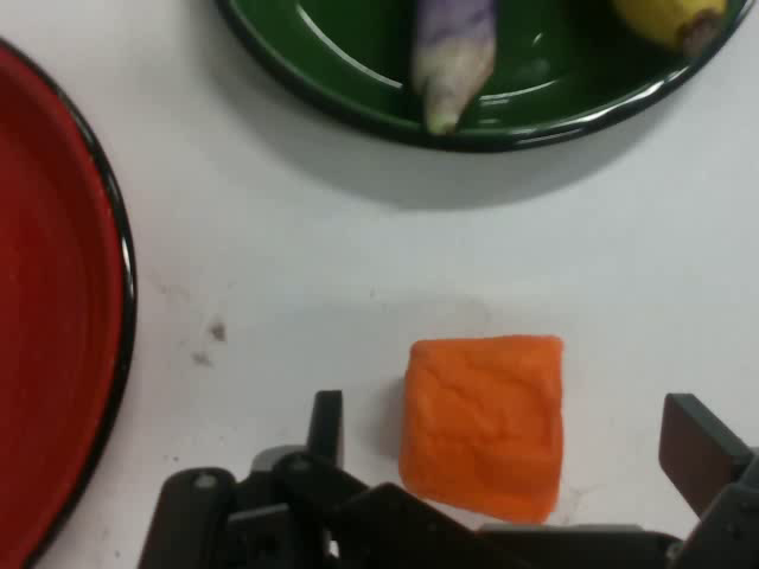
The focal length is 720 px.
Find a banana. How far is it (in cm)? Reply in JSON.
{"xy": [683, 26], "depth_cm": 23.4}
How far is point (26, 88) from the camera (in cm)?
24.5
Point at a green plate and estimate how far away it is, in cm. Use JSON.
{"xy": [575, 74], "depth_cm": 27.9}
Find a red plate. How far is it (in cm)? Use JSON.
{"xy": [67, 254], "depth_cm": 26.5}
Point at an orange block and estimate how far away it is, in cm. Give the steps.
Pixel: (483, 429)
Endpoints: (481, 339), (481, 512)
Apparent span = 512 - 339 = 173 px
Physical span ≈ 4.9 cm
Depth = focal length * physical span / apparent span = 720 * 4.9 / 173 = 20.4 cm
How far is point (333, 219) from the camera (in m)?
0.276
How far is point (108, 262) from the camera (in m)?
0.246
